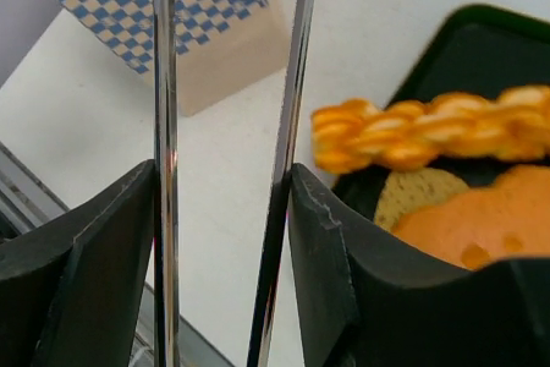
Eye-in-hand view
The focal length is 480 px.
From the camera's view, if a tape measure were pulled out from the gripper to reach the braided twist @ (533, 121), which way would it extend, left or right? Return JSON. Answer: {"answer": "right"}
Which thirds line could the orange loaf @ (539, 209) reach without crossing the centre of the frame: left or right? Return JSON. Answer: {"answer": "right"}
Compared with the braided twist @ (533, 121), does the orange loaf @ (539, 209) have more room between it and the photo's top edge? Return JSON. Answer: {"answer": "yes"}
